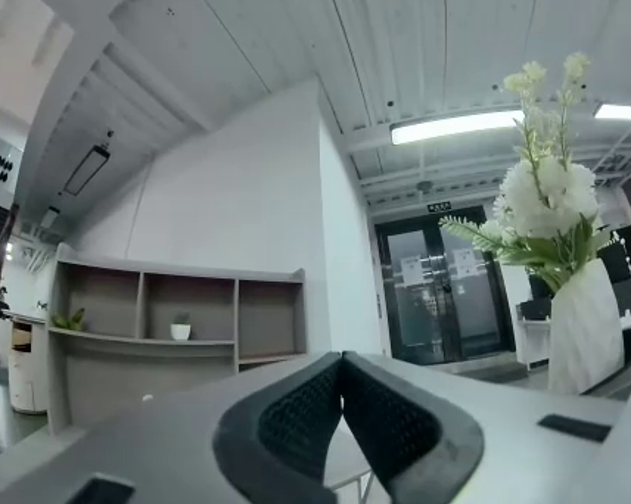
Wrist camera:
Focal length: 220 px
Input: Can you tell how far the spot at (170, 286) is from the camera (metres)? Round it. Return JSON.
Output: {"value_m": 0.74}
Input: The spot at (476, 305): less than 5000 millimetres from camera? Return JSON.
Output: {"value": true}
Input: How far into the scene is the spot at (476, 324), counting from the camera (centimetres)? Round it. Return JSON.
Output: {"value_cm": 275}
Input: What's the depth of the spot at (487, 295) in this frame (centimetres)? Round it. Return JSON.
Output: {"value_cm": 278}
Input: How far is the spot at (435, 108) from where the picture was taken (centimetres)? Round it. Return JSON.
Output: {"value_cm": 168}
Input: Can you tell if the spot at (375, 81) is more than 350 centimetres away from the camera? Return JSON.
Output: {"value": false}
